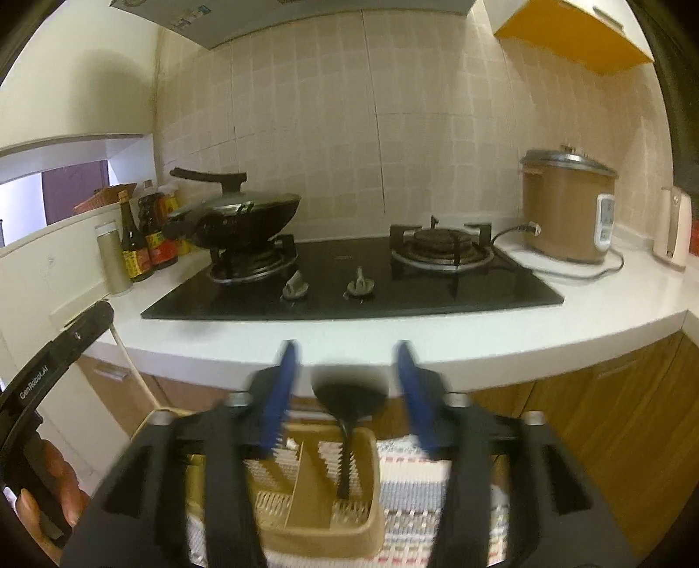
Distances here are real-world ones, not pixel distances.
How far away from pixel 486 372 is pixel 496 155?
72.1 centimetres

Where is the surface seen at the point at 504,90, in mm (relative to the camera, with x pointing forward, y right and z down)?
(581, 497, -616)

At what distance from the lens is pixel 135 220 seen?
25.01 inches

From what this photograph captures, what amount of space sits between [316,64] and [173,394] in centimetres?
92.3

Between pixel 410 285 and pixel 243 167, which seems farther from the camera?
pixel 243 167

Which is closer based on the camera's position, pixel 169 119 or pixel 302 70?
pixel 302 70

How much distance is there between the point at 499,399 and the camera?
302mm

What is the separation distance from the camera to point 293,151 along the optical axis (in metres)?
0.74

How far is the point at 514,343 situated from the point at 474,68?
829 mm

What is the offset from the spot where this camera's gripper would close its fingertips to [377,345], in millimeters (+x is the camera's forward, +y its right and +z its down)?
(166, 31, 32)

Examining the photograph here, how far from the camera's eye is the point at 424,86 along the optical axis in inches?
24.42

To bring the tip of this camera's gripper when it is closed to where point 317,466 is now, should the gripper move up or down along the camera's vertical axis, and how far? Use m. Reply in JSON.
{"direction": "down", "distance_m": 0.105}

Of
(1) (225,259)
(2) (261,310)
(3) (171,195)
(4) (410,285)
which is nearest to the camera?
(2) (261,310)

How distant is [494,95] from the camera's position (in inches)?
23.44

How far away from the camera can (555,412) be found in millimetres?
311

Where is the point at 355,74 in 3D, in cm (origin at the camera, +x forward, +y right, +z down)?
(62.6, 2.1, -62.5)

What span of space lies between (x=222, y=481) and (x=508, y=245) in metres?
0.70

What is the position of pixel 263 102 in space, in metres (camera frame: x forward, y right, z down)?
(0.679, -0.269, -0.574)

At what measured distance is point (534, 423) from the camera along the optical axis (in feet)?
0.20

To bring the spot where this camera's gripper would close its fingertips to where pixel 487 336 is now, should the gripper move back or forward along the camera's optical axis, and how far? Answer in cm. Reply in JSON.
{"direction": "forward", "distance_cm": 15.1}

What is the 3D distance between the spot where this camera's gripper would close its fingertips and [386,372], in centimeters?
15.4

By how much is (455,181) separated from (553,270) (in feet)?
1.41

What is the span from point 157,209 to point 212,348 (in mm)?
670

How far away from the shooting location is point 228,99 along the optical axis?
67.4 cm

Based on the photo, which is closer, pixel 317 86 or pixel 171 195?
pixel 317 86

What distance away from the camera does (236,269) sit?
53.0cm

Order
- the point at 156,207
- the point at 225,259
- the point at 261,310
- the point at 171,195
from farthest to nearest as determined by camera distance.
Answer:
1. the point at 171,195
2. the point at 156,207
3. the point at 225,259
4. the point at 261,310
